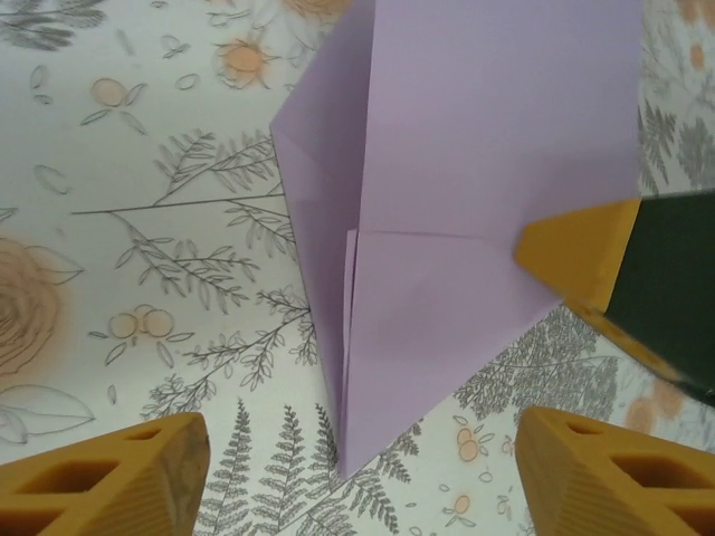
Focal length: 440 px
(1) what is distance between the spot at <217, 403> and the spot at <111, 255>
(Unit: cm)
Solution: 6.1 centimetres
(2) The spot at <265, 499> — depth? (Unit: cm)
Solution: 16.0 centimetres
(3) Of the spot at <297, 182> and the spot at <111, 255>, which lies nearer to the camera?
Solution: The spot at <111, 255>
(4) depth of the spot at <473, 402>
(Unit: cm)
Solution: 20.9 centimetres
(5) Which of these two is further from the camera: the spot at <217, 403>, the spot at <657, 149>?
Solution: The spot at <657, 149>
(6) What's the 3D distance the spot at <657, 149> to the spot at <473, 402>? (Unit: cm)
Solution: 22.9 centimetres
(7) Judging from the image, how far is the spot at <297, 182> from the spot at <18, 335>? (Unit: cm)
Solution: 10.2 centimetres
(8) Need depth of the spot at <18, 335> from the camera. (Unit: cm)
Solution: 12.8 centimetres
